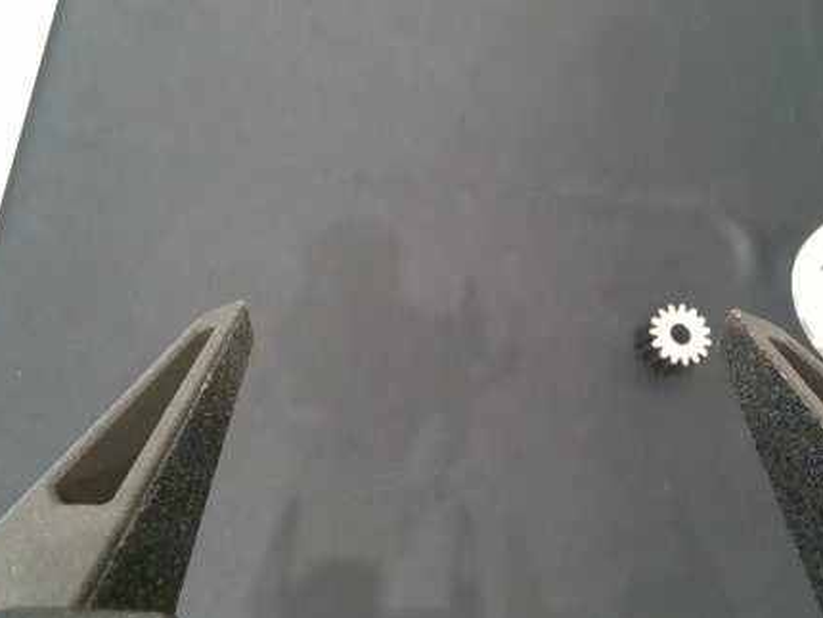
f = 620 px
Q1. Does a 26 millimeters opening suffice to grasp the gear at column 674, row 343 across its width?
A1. No.

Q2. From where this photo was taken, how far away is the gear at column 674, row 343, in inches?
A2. 16.0

